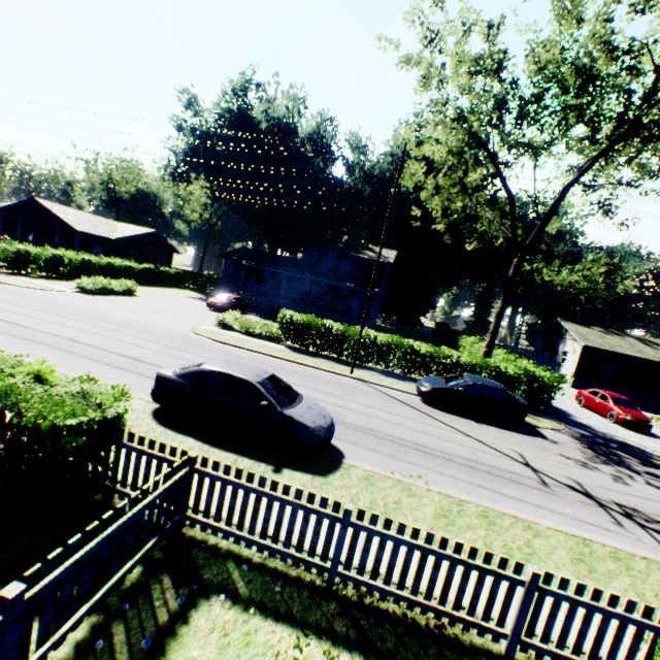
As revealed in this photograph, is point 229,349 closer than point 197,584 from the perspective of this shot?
No

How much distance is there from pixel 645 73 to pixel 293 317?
2020 centimetres

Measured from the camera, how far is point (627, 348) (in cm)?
3181

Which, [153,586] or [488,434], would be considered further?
[488,434]

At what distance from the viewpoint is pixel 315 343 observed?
69.3 ft

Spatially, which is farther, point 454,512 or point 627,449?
point 627,449

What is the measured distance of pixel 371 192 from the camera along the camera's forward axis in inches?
2434

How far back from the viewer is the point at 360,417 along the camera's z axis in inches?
470

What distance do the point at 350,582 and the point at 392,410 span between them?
28.9 ft

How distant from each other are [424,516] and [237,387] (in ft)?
16.9

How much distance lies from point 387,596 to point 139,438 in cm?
449

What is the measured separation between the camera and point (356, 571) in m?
4.81

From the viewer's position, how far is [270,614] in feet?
14.0

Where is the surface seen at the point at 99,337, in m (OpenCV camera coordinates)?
(-10.01, 0.34, 14.33)

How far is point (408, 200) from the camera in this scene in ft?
177

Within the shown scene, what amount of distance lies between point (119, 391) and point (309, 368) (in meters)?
12.2

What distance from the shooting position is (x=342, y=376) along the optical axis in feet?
56.2

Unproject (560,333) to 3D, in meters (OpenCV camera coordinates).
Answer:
(25.69, 0.40, 36.78)

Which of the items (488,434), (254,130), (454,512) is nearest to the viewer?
(454,512)

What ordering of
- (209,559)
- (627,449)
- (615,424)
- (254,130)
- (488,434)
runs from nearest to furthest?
(209,559)
(488,434)
(627,449)
(615,424)
(254,130)

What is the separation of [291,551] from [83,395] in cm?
433

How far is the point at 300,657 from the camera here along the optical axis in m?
3.85

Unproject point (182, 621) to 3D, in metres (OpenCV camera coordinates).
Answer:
(-1.77, 3.49, 3.95)
